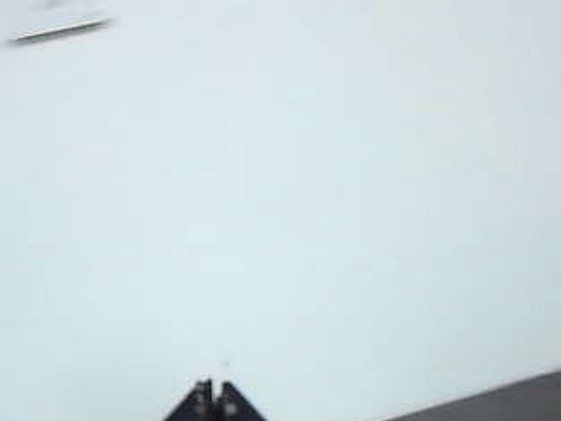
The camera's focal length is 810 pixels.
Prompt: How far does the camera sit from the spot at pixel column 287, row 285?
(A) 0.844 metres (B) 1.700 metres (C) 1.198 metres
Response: (A)

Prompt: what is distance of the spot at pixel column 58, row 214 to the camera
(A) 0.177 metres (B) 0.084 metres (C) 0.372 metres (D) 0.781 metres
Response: (D)

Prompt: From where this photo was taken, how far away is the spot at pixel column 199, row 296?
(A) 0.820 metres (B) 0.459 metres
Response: (A)

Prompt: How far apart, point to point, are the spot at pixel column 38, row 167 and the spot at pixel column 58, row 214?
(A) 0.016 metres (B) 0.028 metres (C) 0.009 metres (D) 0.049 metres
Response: (D)

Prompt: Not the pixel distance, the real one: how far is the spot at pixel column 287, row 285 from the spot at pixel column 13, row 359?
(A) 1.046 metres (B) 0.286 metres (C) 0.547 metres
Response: (B)

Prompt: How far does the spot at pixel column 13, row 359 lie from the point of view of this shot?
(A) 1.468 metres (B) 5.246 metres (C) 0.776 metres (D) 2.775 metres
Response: (C)

